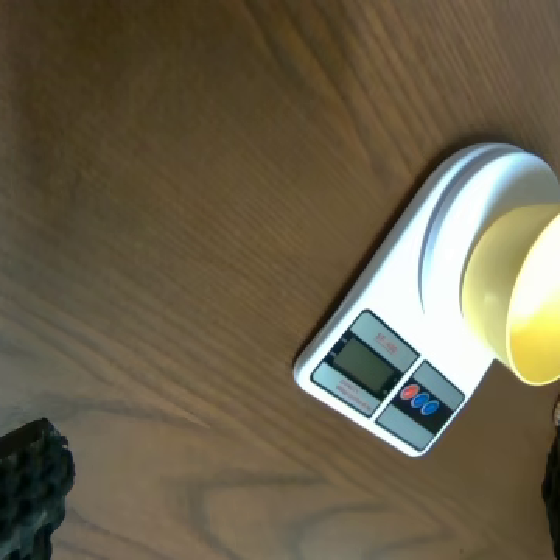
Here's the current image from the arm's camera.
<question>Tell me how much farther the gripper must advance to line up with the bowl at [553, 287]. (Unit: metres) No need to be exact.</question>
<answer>approximately 0.25 metres</answer>
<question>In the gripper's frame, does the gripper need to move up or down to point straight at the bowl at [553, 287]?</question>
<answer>down</answer>
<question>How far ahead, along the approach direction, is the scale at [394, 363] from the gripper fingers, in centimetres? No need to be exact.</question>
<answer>approximately 20 centimetres</answer>
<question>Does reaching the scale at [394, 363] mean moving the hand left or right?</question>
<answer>right</answer>
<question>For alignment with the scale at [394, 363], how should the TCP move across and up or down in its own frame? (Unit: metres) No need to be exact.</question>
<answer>right by 0.05 metres, then down by 0.12 metres</answer>
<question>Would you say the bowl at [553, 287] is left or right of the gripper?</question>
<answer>right</answer>
